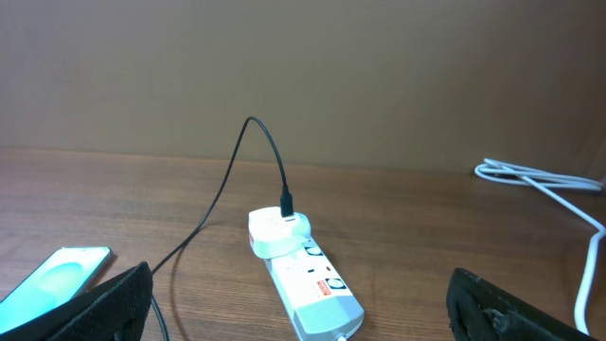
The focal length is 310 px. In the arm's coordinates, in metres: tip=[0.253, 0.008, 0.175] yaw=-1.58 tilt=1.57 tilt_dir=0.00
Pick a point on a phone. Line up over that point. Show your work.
Phone: pixel (58, 280)
Where the gripper would land: below the picture
Offset right in the picture ≈ -0.256 m
Offset up in the picture ≈ 0.172 m
Picture right, in the arm's axes = (cos(yaw), sin(yaw)) = (cos(-1.58), sin(-1.58)) = (-0.009, -1.000)
Picture up, in the arm's axes = (-sin(yaw), cos(yaw)) = (1.000, -0.009)
Move = offset right · picture right + offset up · picture up = -0.256 · (-0.009, -1.000) + 0.172 · (1.000, -0.009) = (0.174, 0.254) m
Target = tip + move = (0.253, 0.008) + (0.174, 0.254) = (0.427, 0.262) m
Distance to move = √(0.174² + 0.254²) = 0.308 m
Lined up before the move (within 0.02 m)? 0.308 ≥ 0.02, so no
